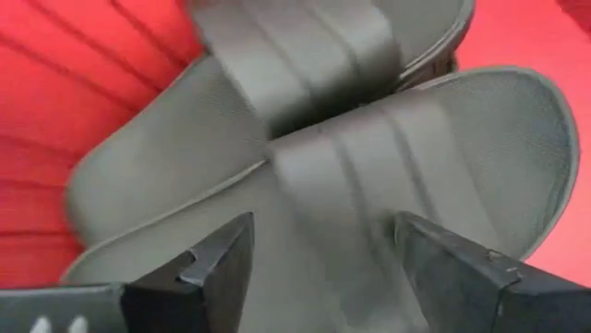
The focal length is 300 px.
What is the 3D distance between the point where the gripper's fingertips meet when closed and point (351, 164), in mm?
24

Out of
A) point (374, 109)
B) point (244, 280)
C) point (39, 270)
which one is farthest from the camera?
point (39, 270)

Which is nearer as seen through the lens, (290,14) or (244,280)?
(244,280)

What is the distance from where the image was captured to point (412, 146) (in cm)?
11.5

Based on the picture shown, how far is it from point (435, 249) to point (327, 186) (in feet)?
0.143

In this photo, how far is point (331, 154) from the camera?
0.112 metres

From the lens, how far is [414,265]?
92 mm

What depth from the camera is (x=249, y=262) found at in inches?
3.78

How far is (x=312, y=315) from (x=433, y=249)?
0.455 ft

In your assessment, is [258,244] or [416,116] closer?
[416,116]

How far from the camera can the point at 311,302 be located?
7.75 inches

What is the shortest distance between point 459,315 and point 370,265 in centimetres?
5.0

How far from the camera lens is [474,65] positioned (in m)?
0.232

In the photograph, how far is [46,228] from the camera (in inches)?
6.97

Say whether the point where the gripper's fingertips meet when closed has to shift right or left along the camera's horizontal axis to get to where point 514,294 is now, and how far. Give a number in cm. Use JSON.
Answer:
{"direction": "right", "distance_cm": 3.1}

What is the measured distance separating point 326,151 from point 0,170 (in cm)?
18.1

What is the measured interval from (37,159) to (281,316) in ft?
0.607

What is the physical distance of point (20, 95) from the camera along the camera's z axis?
7.10 inches

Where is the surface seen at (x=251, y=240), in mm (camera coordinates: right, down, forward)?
(-15, 23, 98)

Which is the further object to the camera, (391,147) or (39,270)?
(39,270)

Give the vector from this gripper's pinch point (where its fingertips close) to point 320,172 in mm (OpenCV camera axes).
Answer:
(-2, -18, 2)

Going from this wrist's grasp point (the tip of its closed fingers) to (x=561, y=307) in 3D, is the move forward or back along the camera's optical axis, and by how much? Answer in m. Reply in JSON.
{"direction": "back", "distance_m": 0.063}

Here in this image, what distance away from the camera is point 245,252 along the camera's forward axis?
9.0cm

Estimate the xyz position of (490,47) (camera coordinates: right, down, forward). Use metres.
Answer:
(0.151, -0.095, 0.231)

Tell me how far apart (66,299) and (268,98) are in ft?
0.330

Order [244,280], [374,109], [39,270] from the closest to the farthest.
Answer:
1. [244,280]
2. [374,109]
3. [39,270]

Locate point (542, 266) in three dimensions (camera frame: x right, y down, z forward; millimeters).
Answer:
(159, 63, 193)
